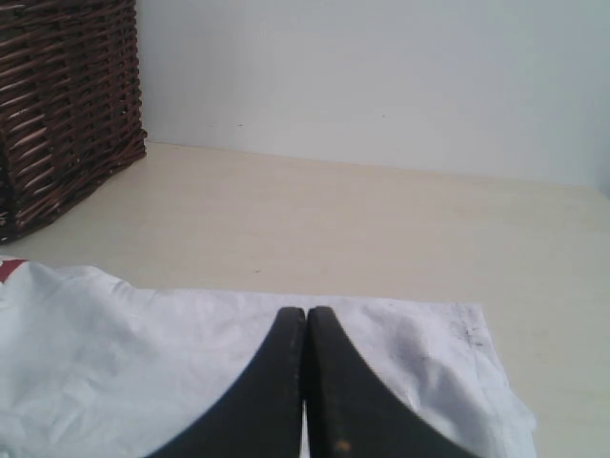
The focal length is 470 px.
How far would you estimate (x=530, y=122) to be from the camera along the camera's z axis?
67.4 cm

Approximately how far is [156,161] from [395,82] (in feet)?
1.164

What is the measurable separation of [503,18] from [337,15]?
8.31 inches

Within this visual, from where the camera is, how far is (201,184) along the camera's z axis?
62.1 cm

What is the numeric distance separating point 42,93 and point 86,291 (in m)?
0.216

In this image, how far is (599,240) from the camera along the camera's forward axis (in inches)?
22.95

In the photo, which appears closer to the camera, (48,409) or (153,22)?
(48,409)

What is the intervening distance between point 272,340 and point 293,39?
60.2 centimetres

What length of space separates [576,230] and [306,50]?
0.422 m

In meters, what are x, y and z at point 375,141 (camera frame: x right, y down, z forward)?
(0.108, -0.104, 0.709)

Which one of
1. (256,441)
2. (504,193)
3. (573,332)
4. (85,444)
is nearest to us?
(256,441)

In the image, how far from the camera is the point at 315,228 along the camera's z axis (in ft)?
1.800

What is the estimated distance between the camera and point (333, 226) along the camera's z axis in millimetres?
554

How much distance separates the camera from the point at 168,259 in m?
0.471

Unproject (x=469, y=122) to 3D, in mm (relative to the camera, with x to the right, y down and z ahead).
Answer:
(239, -127, 682)

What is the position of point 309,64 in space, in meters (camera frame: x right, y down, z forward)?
(0.008, -0.203, 0.656)

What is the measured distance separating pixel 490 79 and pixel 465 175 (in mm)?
147

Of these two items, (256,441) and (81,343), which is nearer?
(256,441)

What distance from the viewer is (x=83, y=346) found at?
13.30 inches

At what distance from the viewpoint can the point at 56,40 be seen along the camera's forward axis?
0.463 meters

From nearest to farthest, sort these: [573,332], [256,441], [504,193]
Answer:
[256,441]
[573,332]
[504,193]

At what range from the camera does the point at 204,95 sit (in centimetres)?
69.3
